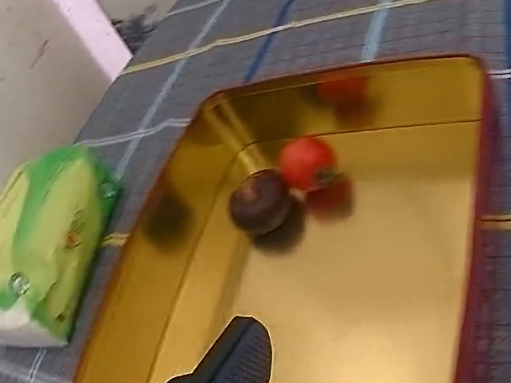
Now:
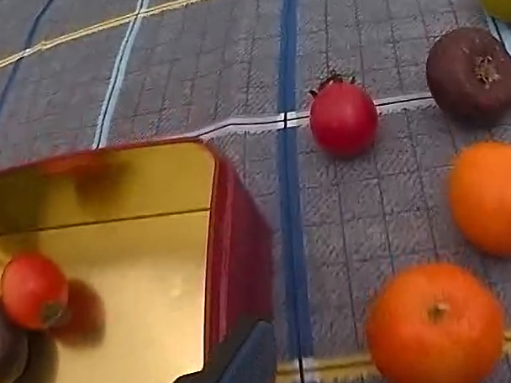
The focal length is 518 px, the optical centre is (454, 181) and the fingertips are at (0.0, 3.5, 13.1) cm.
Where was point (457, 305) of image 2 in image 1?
out of view
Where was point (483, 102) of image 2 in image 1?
out of view
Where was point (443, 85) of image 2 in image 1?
out of view
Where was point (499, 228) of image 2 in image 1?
out of view
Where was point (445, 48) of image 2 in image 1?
out of view
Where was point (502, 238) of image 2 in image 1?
out of view
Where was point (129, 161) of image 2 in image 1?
[388, 88]
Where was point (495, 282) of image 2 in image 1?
out of view
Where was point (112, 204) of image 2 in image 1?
[366, 119]
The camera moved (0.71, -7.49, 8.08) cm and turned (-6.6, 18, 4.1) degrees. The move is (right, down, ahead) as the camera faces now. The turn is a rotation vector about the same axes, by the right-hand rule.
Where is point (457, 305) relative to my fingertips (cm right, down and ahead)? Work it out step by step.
Same point in image 1: out of view, so can't triangulate
Depth by eye ~ 14.2 cm
Right of the camera = (x - centre x) * depth / focal length = (457 - 454) * 14.2 / 518 = 0.1 cm
Down from the camera = (y - centre y) * depth / focal length = (305 - 181) * 14.2 / 518 = 3.4 cm
From the fingertips = (right, down, depth) - fingertips = (0.1, 3.4, 14.2) - (0.0, 3.5, 13.1) = (0.1, -0.1, 1.1) cm
Between the fingers? maybe
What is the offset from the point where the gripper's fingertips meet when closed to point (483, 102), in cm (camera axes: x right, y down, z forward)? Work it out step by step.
Same point in image 1: out of view, so can't triangulate
Depth by eye ~ 19.7 cm
Right of the camera = (x - centre x) * depth / focal length = (483 - 454) * 19.7 / 518 = 1.1 cm
Down from the camera = (y - centre y) * depth / focal length = (102 - 181) * 19.7 / 518 = -3.0 cm
From the fingertips = (right, down, depth) - fingertips = (1.1, -3.0, 19.7) - (0.0, 3.5, 13.1) = (1.1, -6.5, 6.6) cm
Between the fingers? no
